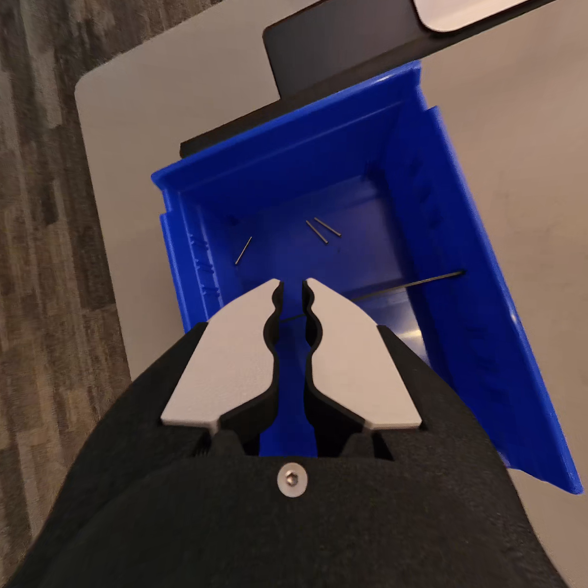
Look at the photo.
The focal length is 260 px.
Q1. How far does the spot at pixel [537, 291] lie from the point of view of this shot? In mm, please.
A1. 238 mm.

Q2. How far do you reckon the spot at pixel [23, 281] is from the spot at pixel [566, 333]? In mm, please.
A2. 1953 mm.

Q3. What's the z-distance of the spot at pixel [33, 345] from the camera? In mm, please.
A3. 1275 mm.

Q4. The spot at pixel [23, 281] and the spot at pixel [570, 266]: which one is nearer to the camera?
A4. The spot at pixel [570, 266].

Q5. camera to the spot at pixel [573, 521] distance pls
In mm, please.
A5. 218 mm.

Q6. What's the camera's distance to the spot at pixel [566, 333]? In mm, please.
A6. 231 mm.

